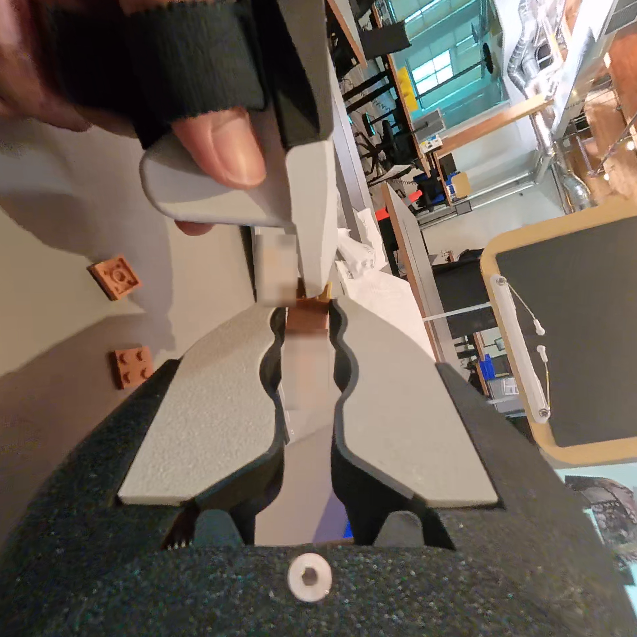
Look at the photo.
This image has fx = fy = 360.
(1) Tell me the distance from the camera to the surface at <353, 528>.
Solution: Looks like 26.7 centimeters.
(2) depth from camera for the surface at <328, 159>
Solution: 11.2 centimeters.
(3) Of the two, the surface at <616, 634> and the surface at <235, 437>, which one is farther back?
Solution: Probably the surface at <235, 437>.
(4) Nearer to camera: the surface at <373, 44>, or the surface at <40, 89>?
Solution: The surface at <40, 89>.
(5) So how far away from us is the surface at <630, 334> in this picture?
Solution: I'd say 50.3 centimeters.
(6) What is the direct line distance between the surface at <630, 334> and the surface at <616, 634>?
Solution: I'd say 59.3 centimeters.
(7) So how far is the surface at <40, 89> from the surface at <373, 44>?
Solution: About 330.9 centimeters.
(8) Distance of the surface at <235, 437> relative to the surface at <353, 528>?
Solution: Somewhere around 23.9 centimeters.
